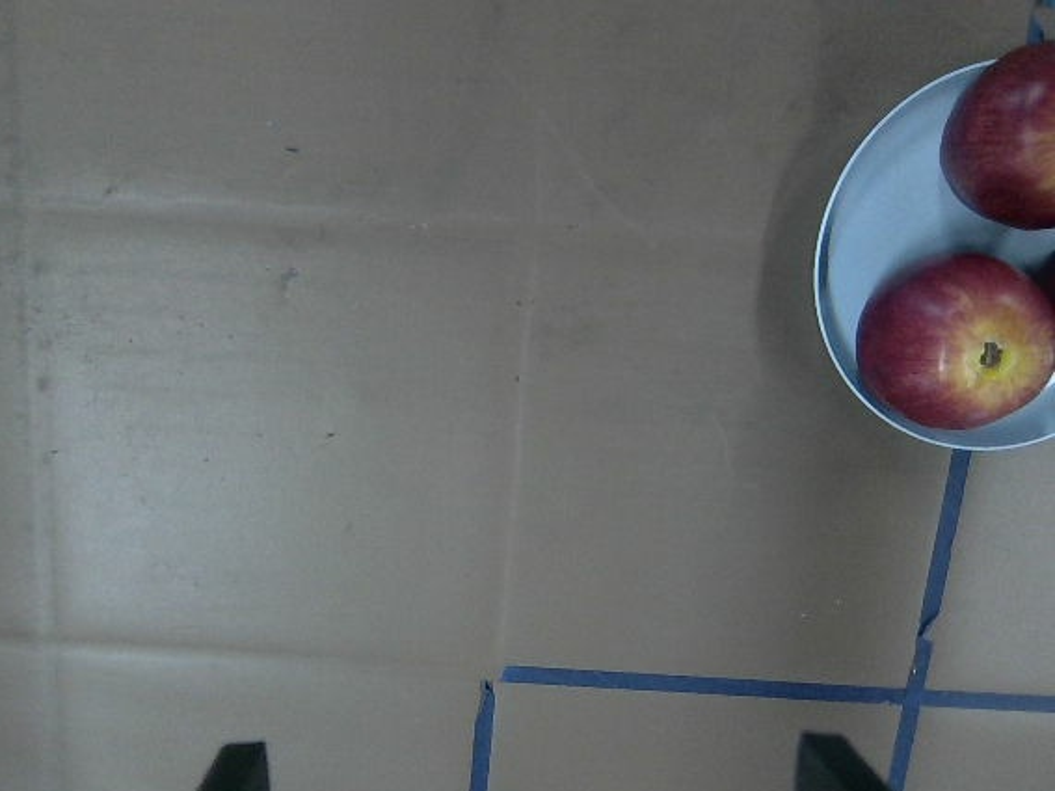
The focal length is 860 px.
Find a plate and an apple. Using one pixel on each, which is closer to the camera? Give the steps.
Plate: at (895, 214), depth ≈ 41.7 cm
Apple: at (957, 334), depth ≈ 36.4 cm
Depths: 36.4 < 41.7
Answer: apple
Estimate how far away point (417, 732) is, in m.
0.484
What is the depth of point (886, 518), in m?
0.457
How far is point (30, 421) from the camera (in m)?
0.444
